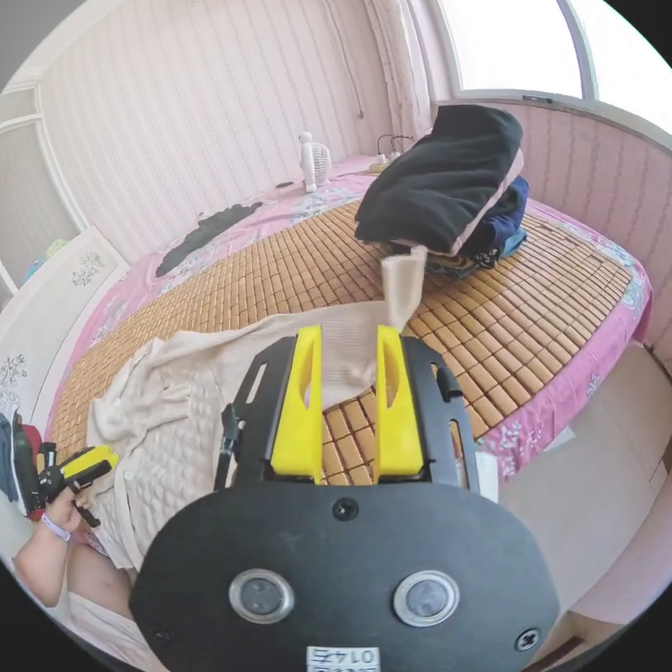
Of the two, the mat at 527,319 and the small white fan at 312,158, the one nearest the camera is the mat.
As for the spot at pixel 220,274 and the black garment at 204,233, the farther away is the black garment at 204,233.
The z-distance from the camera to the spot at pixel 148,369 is 48 centimeters.
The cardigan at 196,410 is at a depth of 34 centimeters.
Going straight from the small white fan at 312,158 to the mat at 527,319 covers 116 centimeters.
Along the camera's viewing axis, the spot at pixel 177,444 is 31 centimeters out.
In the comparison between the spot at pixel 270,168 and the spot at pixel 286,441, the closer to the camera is the spot at pixel 286,441.
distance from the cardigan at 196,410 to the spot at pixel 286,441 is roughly 37 centimeters
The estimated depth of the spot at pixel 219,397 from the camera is 36 centimeters.
